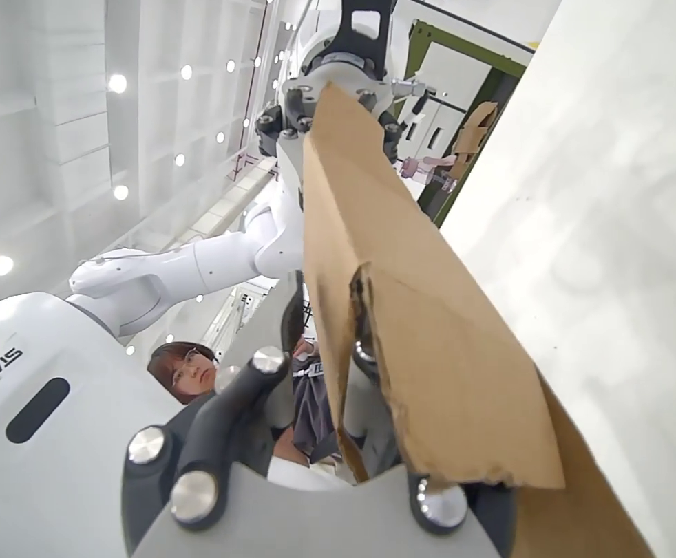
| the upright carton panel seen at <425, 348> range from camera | 0.08 metres |
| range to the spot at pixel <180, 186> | 5.86 metres |
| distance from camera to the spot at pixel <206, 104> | 5.52 metres |
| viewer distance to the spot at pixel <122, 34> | 3.69 metres |
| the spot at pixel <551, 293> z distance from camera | 0.32 metres |
